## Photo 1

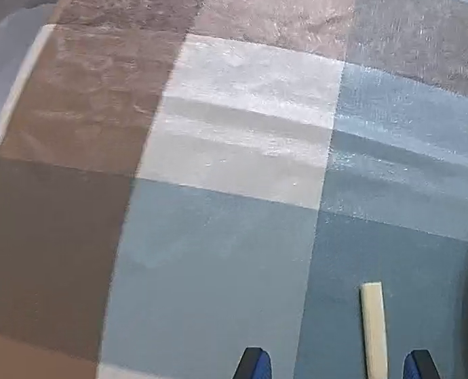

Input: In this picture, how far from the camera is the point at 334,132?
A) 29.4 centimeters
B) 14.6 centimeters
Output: B) 14.6 centimeters
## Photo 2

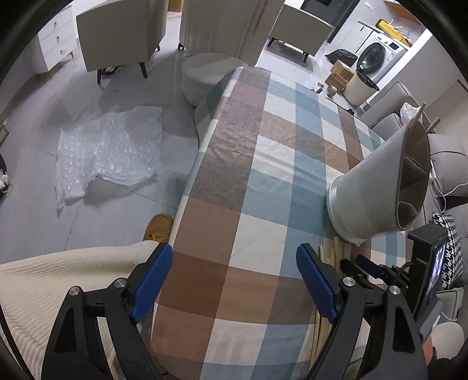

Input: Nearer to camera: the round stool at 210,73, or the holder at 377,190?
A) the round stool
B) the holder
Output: B) the holder
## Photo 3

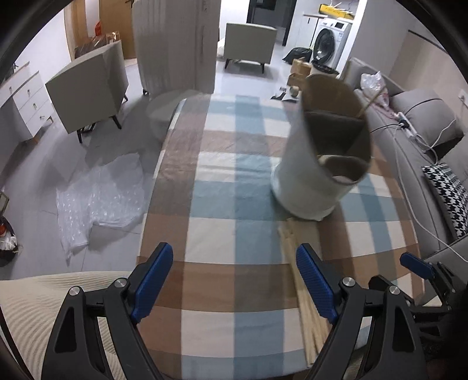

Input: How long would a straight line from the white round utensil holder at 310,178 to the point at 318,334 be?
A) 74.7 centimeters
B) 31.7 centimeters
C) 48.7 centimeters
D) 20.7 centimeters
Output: D) 20.7 centimeters
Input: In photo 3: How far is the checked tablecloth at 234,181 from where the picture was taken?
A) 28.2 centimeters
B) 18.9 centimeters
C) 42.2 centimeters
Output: A) 28.2 centimeters
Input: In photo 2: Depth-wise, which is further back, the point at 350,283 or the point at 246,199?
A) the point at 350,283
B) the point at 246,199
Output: B) the point at 246,199
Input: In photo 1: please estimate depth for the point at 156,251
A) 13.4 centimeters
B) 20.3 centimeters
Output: A) 13.4 centimeters
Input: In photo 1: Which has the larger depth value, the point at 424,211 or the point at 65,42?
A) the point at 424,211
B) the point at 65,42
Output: B) the point at 65,42
